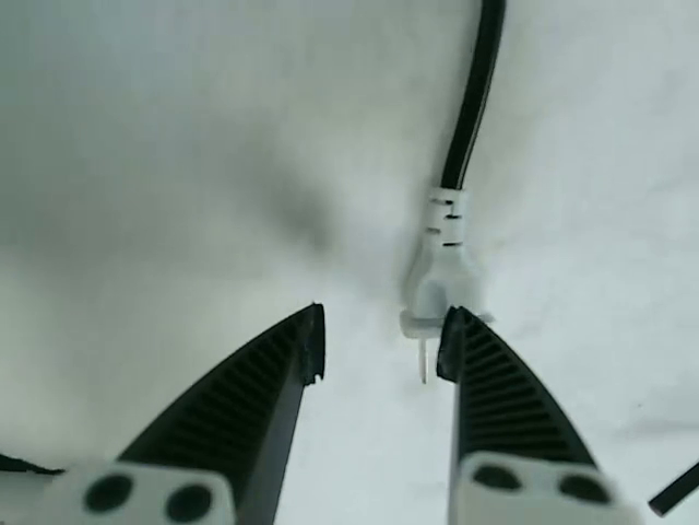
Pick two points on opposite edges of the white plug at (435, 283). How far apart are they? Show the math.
Real size: about 2.1 cm
Edges: (406, 289), (480, 275)
Size in the image = sqrt((480 - 406)^2 + (289 - 275)^2) = 75 px
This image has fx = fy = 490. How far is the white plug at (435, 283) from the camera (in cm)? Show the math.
Depth = focal length * real size / size in the image = 490 * 2.1 / 75 = 13.7 cm
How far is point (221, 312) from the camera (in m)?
0.143
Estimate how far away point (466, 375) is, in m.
0.102
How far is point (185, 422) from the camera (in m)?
0.090
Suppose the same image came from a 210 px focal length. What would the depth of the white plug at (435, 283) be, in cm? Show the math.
Depth = focal length * real size / size in the image = 210 * 2.1 / 75 = 5.9 cm
